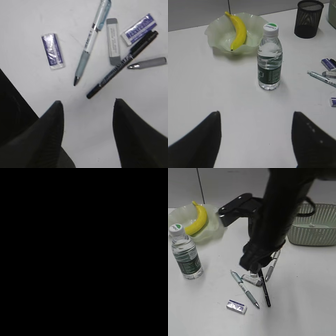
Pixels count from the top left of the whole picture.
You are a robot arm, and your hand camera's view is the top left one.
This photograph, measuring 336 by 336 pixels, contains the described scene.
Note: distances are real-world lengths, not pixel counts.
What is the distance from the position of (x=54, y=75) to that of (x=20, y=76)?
0.05 m

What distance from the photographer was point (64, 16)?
238 mm

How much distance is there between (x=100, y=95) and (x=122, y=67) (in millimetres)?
54

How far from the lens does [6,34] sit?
0.25 metres

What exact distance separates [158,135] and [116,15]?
0.20 metres

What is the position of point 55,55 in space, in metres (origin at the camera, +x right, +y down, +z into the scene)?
(-0.041, -0.041, 0.243)

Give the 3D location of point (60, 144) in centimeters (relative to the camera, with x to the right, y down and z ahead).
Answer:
(-1.5, 4.0, 11.6)

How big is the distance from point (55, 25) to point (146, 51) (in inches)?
5.33

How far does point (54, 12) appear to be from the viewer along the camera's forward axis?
0.24m

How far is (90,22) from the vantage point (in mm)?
238

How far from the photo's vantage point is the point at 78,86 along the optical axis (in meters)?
0.26

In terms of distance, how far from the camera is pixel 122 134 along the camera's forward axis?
0.10 meters

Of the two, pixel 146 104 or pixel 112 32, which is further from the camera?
pixel 146 104

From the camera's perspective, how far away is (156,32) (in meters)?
0.23

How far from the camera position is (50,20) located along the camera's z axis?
240 millimetres
